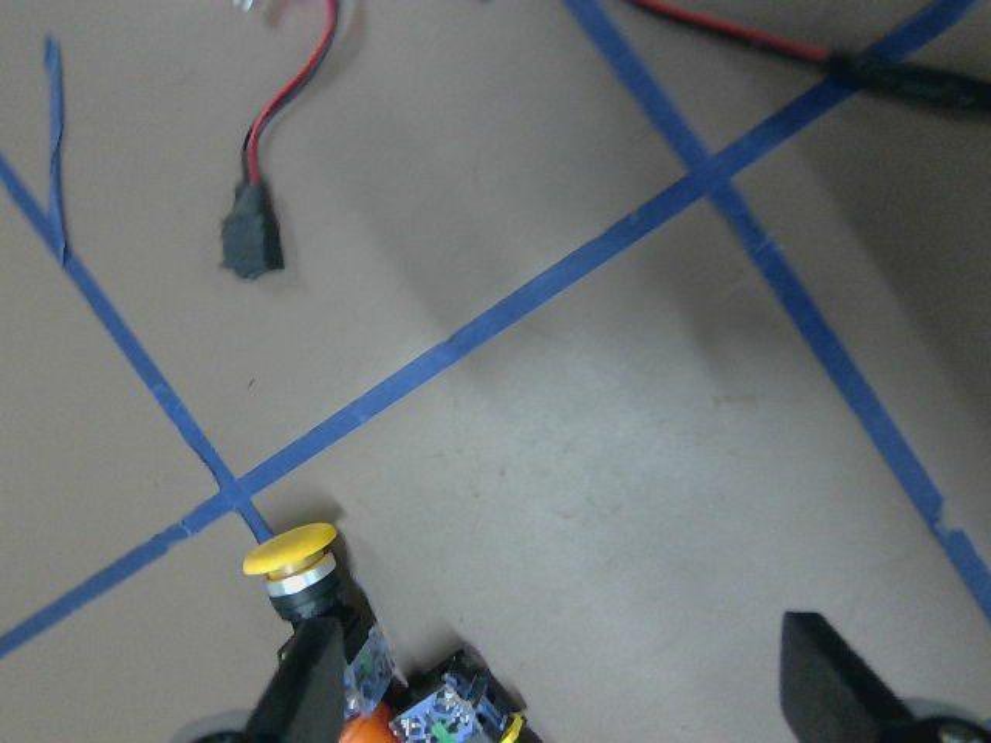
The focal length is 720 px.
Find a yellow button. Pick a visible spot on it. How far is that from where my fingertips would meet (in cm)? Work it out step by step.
Where the fingertips would meet: at (555, 631), depth ≈ 16.0 cm
Yellow button: at (298, 548), depth ≈ 28.5 cm
Forward = object depth - fingertip depth = 28.5 - 16.0 = 12.5 cm
Right of the fingertips ≈ -9.3 cm
Down from the fingertips ≈ 1.2 cm
Total distance = √(forward² + right² + down²) = √(12.5² + (-9.3)² + 1.2²) = 15.6 cm
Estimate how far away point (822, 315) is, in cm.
26.3
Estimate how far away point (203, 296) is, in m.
0.307
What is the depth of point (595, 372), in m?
0.282
